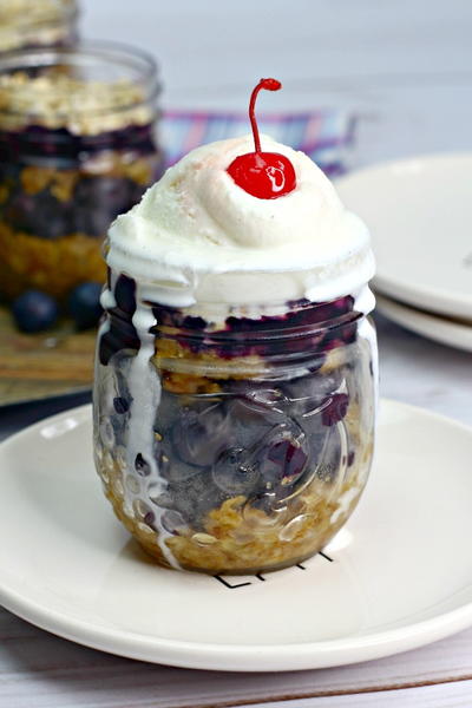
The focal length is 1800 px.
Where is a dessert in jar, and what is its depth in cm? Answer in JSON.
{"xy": [236, 362], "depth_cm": 49.1}
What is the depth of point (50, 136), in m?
0.747
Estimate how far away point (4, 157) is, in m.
0.752
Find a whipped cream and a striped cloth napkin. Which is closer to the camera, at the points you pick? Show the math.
Whipped cream: pixel (241, 235), depth ≈ 48.5 cm
Striped cloth napkin: pixel (281, 128), depth ≈ 98.7 cm
Compare the depths: 48.5 < 98.7
Answer: whipped cream
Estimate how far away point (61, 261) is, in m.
0.756
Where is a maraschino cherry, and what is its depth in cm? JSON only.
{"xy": [263, 163], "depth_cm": 49.2}
